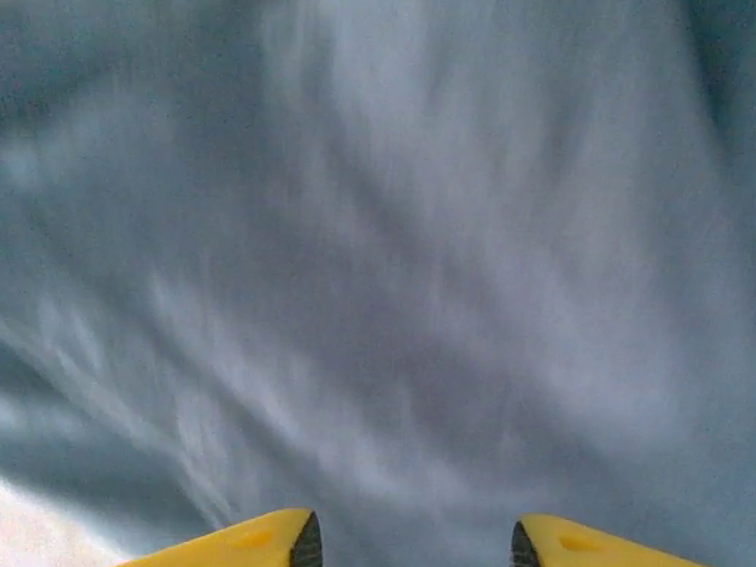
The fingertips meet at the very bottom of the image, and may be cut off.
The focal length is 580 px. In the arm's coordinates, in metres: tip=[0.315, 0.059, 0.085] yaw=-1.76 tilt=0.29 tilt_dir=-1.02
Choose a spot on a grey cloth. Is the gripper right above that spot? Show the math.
Grey cloth: at (423, 257)
Spot straight below the gripper: (361, 389)
Error right in the image ≈ 0.016 m
Error up in the image ≈ 0.037 m
Image right, in the arm's axes = (cos(yaw), sin(yaw)) = (cos(-1.76), sin(-1.76)) = (-0.188, -0.982)
Image up, in the arm's axes = (-sin(yaw), cos(yaw)) = (0.982, -0.188)
Move = error right · image right + error up · image up = 0.016 · (-0.188, -0.982) + 0.037 · (0.982, -0.188) = (0.033, -0.023) m
New position = tip + move = (0.315, 0.059) + (0.033, -0.023) = (0.348, 0.036) m
Distance to move = √(0.033² + (-0.023)²) = 0.040 m
Lined up (within 0.02 m)? 0.040 ≥ 0.02, so no
